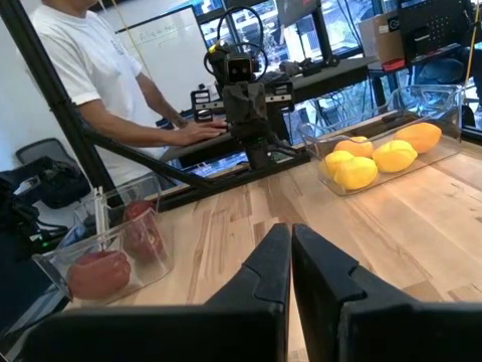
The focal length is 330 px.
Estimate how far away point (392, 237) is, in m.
0.400
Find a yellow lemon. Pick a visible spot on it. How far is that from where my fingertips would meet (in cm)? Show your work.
Where the fingertips would meet: at (296, 236), depth ≈ 10.9 cm
Yellow lemon: at (395, 155), depth ≈ 53.6 cm
Forward = object depth − fingertip depth = 53.6 − 10.9 = 42.7 cm
Right of the fingertips ≈ 20.5 cm
Down from the fingertips ≈ -6.1 cm
Total distance = √(forward² + right² + down²) = √(42.7² + 20.5² + (-6.1)²) = 47.8 cm
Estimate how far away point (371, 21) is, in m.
2.151
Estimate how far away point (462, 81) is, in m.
2.473
